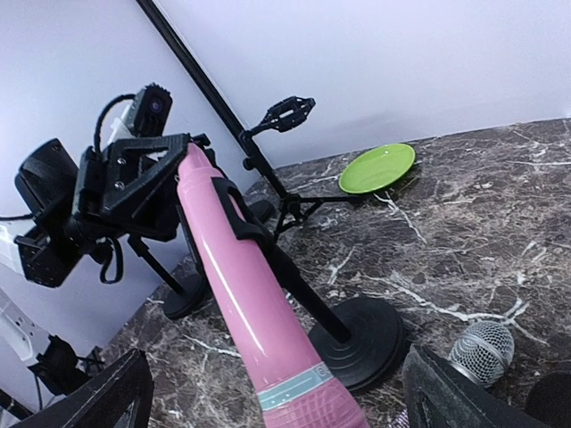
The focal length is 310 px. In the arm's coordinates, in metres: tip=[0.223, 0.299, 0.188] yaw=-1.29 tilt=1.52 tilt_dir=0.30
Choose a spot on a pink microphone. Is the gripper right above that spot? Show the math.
Pink microphone: at (300, 394)
Going straight down, the gripper lands at: (326, 410)
Gap right in the image: about -0.009 m
Gap up in the image: about 0.008 m
Image right, in the arm's axes = (cos(yaw), sin(yaw)) = (cos(-1.29), sin(-1.29)) = (0.277, -0.961)
Image up, in the arm's axes = (-sin(yaw), cos(yaw)) = (0.961, 0.277)
Move = gap right * image right + gap up * image up = -0.009 * (0.277, -0.961) + 0.008 * (0.961, 0.277) = (0.005, 0.011) m
Target = tip + move = (0.223, 0.299) + (0.005, 0.011) = (0.228, 0.310) m
Distance to move = sqrt(0.005^2 + 0.011^2) = 0.012 m
Lined up (within 0.02 m)? 0.012 < 0.02, so yes
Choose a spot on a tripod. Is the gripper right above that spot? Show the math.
Tripod: at (284, 116)
Going straight down, the gripper lands at: (326, 410)
Gap right in the image: about 0.009 m, ignoring height (the point only appears left of the landing spot because of the viewpoint)
Gap up in the image: about 0.441 m
Image right, in the arm's axes = (cos(yaw), sin(yaw)) = (cos(-1.29), sin(-1.29)) = (0.277, -0.961)
Image up, in the arm's axes = (-sin(yaw), cos(yaw)) = (0.961, 0.277)
Move = gap right * image right + gap up * image up = 0.009 * (0.277, -0.961) + 0.441 * (0.961, 0.277) = (0.426, 0.114) m
Target = tip + move = (0.223, 0.299) + (0.426, 0.114) = (0.649, 0.413) m
Distance to move = sqrt(0.426^2 + 0.114^2) = 0.441 m
Lined up (within 0.02 m)? 0.441 >= 0.02, so no
